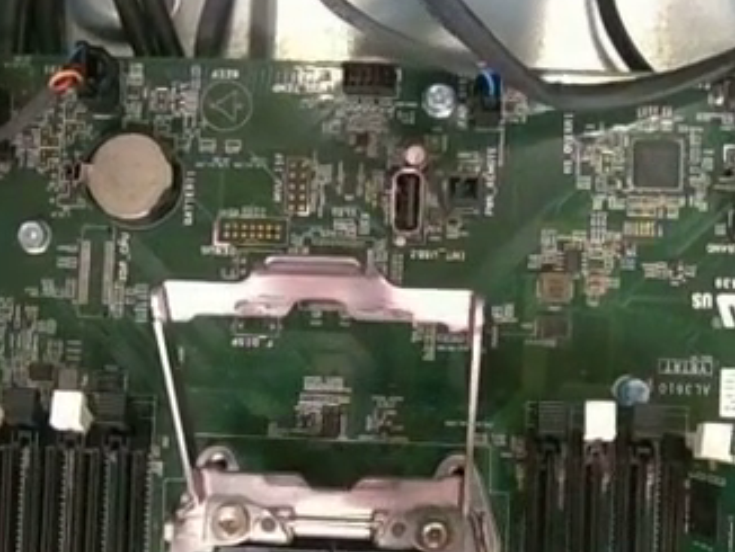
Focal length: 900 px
- How far is the cpu cover at (321,285) from me, looking through this camera?
- 8.2 inches.
- Measure point (666,134) to the cpu cover at (321,285), straight line.
- 3.5 inches.
- What's the range from the camera to point (666,134)?
- 8.2 inches.
- Please estimate how far point (233,451) lies from point (75,492).
- 1.5 inches.
- I'd like the distance from the camera to point (30,199).
- 8.6 inches.
- Now find how far point (542,343) is from point (379,424).
- 1.7 inches.
- Where along the depth axis is point (379,424), counting from the camera?
- 8.1 inches.
